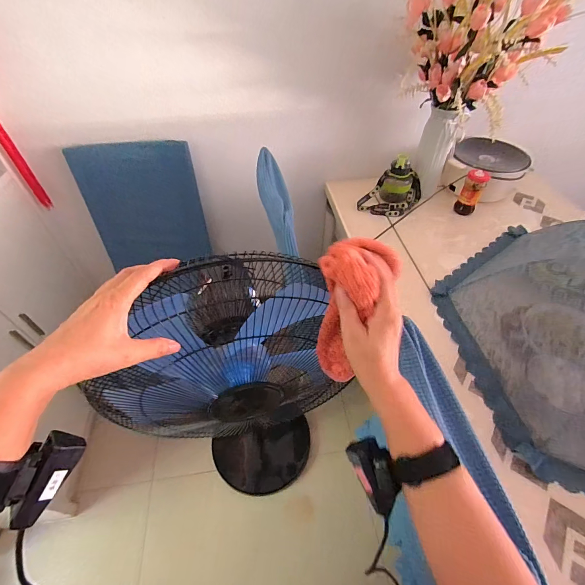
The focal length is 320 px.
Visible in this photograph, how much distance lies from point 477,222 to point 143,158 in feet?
3.905

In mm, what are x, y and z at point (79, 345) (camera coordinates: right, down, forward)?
(-182, 46, 271)

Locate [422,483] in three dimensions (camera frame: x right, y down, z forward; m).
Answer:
(0.122, 0.180, 0.298)

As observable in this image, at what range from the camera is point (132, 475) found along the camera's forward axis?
1.229 meters

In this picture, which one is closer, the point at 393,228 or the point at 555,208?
the point at 393,228

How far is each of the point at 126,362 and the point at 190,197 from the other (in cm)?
92.7

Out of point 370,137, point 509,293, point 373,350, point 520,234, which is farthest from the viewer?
point 370,137

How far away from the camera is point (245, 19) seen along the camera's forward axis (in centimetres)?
90.0

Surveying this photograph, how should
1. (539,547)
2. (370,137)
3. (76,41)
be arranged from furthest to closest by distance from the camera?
(370,137)
(76,41)
(539,547)

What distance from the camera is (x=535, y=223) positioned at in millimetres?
1116

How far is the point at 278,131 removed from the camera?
1.165m

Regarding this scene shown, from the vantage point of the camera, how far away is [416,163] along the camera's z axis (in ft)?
3.728

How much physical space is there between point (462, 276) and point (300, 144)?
75.4 cm

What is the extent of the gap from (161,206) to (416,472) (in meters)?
1.105

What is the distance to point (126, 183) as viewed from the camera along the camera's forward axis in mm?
1061

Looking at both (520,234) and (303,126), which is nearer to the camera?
(520,234)

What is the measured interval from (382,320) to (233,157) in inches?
41.91

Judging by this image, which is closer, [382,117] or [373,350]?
[373,350]

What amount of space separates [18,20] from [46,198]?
0.483 meters

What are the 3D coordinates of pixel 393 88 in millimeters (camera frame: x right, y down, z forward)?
(328, -666, 1031)

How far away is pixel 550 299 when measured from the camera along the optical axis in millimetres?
675

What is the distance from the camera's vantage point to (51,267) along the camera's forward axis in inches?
46.04

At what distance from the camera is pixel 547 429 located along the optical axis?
59.0cm
